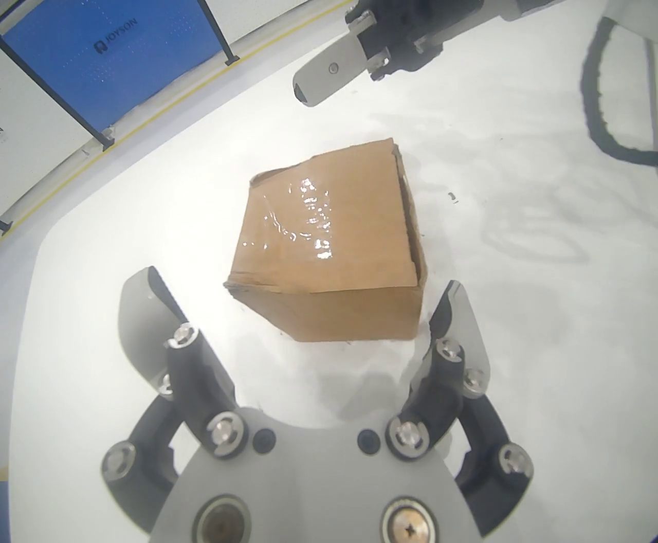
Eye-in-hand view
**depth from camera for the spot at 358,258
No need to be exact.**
4 inches or so.

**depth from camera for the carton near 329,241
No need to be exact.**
4 inches or so.

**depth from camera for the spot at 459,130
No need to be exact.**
9 inches or so.

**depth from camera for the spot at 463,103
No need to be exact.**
9 inches or so.

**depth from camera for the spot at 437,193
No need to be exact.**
8 inches or so.

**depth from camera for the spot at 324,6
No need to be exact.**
88 inches or so.

